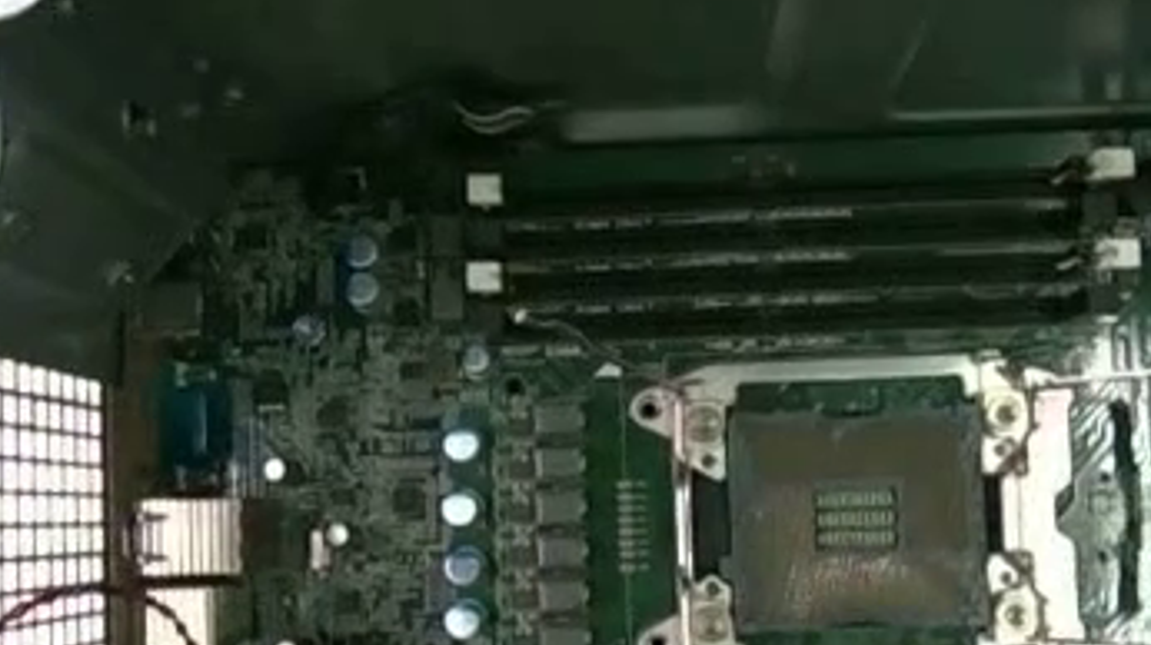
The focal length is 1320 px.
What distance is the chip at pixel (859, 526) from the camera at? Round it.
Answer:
Depth: 30 cm.
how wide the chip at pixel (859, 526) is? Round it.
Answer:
The chip at pixel (859, 526): about 6 cm.
